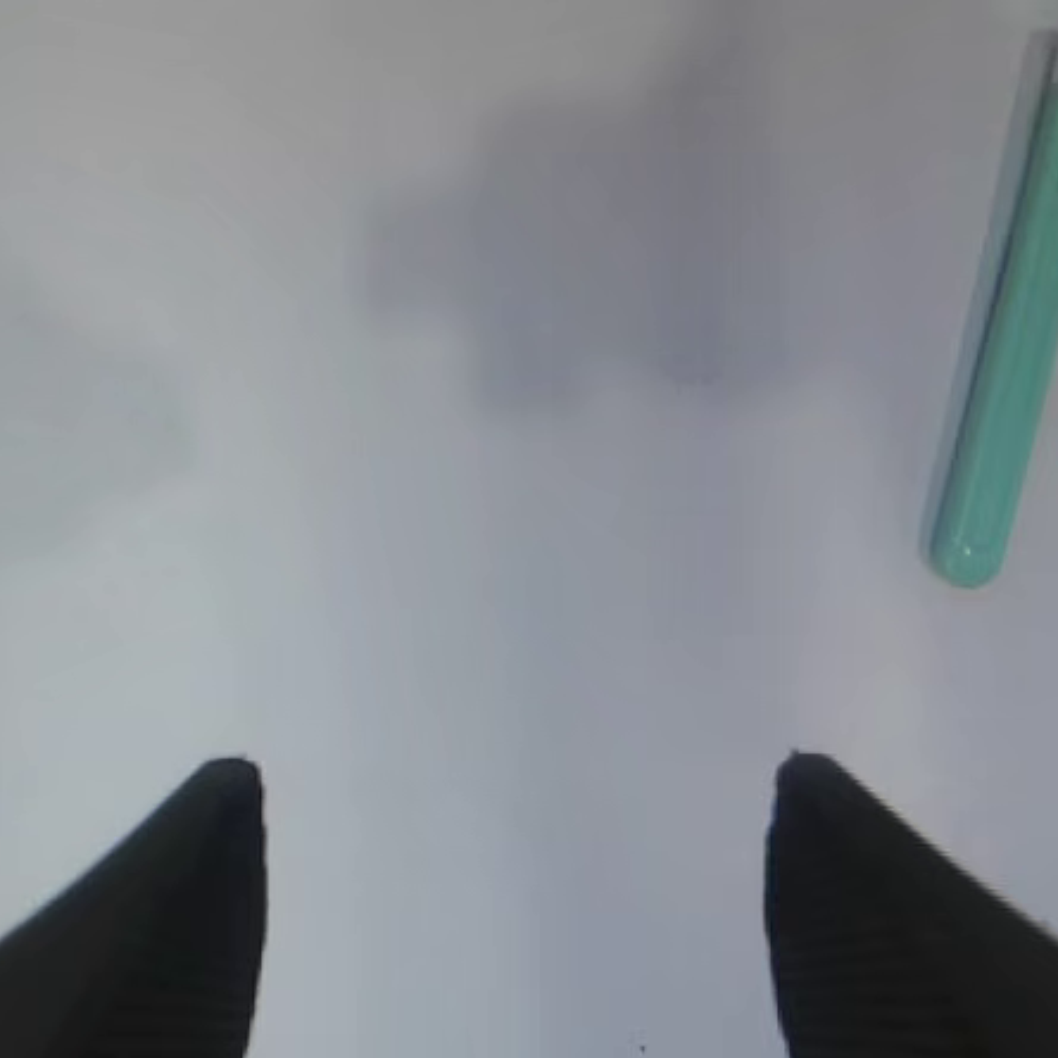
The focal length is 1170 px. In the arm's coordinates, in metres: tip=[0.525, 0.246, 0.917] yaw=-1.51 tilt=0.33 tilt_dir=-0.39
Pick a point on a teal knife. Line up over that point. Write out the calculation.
Teal knife: pixel (1018, 312)
Where the gripper would land: (412, 644)
Gap right in the image ≈ 0.137 m
Gap up in the image ≈ 0.076 m
Image right, in the arm's axes = (cos(yaw), sin(yaw)) = (cos(-1.51), sin(-1.51)) = (0.061, -0.998)
Image up, in the arm's axes = (-sin(yaw), cos(yaw)) = (0.998, 0.061)
Move = gap right · image right + gap up · image up = 0.137 · (0.061, -0.998) + 0.076 · (0.998, 0.061) = (0.084, -0.132) m
Target = tip + move = (0.525, 0.246) + (0.084, -0.132) = (0.609, 0.114) m
Length of the move = √(0.084² + (-0.132)²) = 0.156 m
Already lined up (within 0.02 m)? 0.156 ≥ 0.02, so no
